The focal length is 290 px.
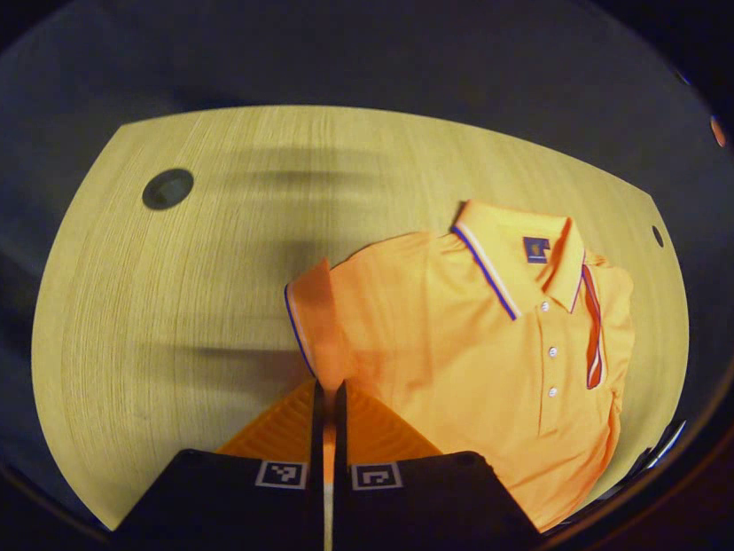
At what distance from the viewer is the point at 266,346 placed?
0.625 feet

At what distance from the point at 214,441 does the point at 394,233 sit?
0.796ft

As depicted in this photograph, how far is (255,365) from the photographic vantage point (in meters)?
0.18

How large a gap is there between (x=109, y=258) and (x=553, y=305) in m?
0.43

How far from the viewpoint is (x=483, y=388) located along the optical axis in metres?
0.20

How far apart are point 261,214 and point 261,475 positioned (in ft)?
0.73

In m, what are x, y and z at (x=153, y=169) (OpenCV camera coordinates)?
(-0.235, -0.136, 0.231)

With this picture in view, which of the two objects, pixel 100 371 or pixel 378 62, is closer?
pixel 100 371

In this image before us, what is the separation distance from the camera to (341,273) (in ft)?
0.72

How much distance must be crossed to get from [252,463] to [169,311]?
0.18 meters

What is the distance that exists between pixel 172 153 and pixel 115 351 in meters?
0.25

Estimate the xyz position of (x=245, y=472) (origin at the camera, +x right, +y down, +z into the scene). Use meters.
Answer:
(-0.033, 0.066, 0.058)

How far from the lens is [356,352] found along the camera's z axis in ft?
0.65

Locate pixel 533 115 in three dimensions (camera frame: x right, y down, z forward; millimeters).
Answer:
(255, -256, 298)

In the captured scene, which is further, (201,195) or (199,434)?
(201,195)

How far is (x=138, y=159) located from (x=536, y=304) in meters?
0.47

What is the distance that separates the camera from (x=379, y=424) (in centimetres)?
10.4

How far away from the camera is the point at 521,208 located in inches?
11.20

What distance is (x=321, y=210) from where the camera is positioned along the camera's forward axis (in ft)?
0.79

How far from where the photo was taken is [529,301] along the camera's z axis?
0.761 ft

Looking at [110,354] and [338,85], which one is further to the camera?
[338,85]
